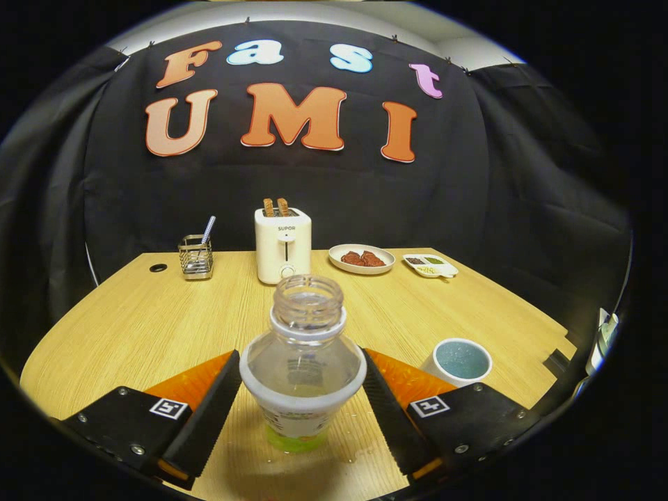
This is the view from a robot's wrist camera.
what is distance of point (296, 155) to the camera
=> 64.7 centimeters
How far does point (479, 339) lie from the point of view of this shot?
=> 31.1 centimeters
How far back is point (129, 161) relative to point (205, 301), as seen by the camera?
=> 12.8 centimeters
Guess how far point (383, 151) is from the lens.
=> 72.5 centimeters
Quick check: how far is point (205, 301) from point (129, 161)?
=> 66.5 centimeters
Distance of point (345, 136) from the lens?
=> 66.9 centimeters
Please give distance of point (466, 215) from point (296, 155).
=> 79.3 centimeters
